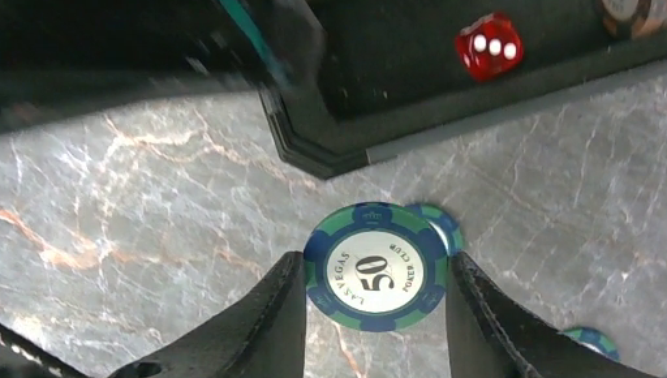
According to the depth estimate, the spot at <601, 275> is 25.3 cm from the camera.
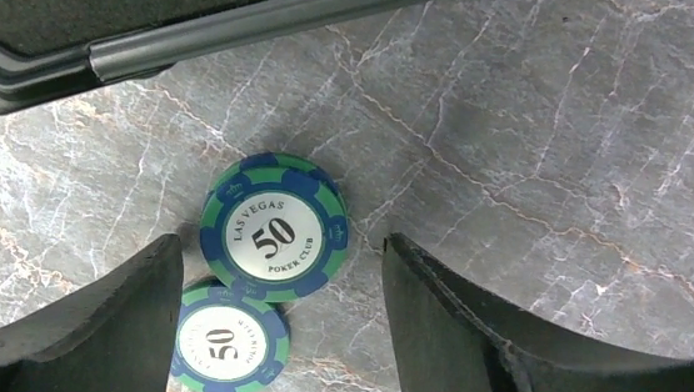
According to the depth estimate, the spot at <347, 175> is 14.7 cm from the camera.
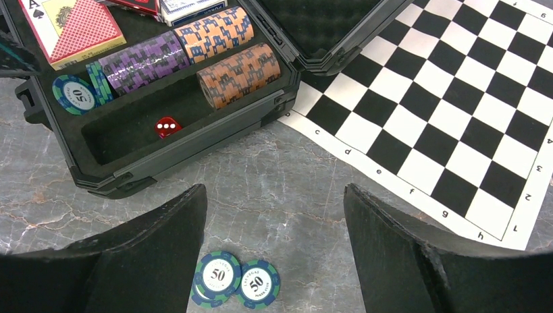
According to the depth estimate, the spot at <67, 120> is 23.7 cm from the camera.
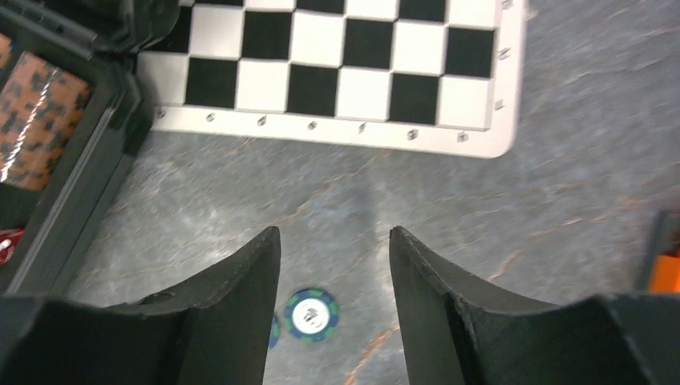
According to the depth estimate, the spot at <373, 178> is 25.6 cm from the camera.
